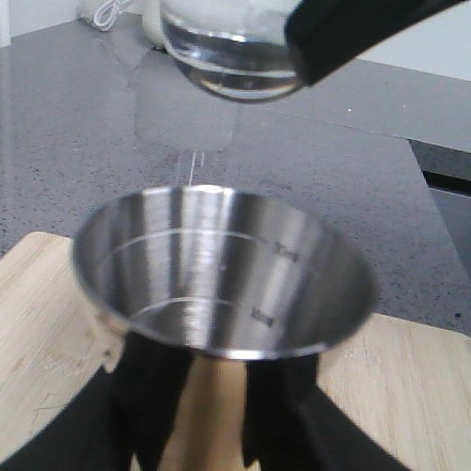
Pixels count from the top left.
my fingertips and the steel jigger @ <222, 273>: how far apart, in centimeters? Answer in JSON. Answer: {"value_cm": 2.6}
